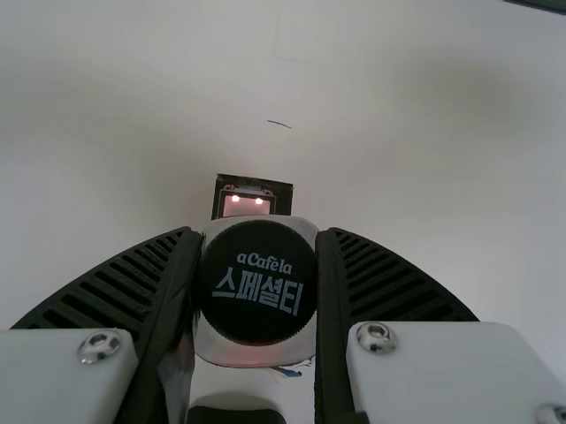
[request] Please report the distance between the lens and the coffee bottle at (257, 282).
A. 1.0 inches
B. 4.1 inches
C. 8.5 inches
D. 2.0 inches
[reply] B. 4.1 inches
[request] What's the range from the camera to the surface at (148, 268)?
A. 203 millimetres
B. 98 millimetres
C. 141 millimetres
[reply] B. 98 millimetres
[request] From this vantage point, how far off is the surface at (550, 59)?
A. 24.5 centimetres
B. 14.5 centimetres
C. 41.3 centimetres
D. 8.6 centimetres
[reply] C. 41.3 centimetres
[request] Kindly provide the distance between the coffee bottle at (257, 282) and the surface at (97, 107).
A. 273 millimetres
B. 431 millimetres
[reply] A. 273 millimetres
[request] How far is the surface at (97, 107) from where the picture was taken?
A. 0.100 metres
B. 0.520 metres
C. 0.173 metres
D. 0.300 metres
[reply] D. 0.300 metres
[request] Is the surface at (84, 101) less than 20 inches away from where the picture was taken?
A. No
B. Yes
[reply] B. Yes
